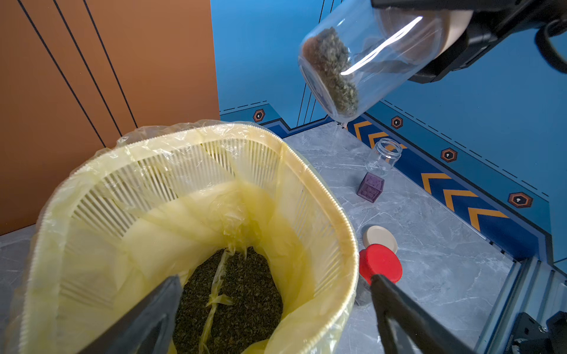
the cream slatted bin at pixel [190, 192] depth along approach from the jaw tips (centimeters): 18
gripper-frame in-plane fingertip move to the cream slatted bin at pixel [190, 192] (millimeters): 126 to the left / 64 down
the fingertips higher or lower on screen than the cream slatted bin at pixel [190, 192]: lower
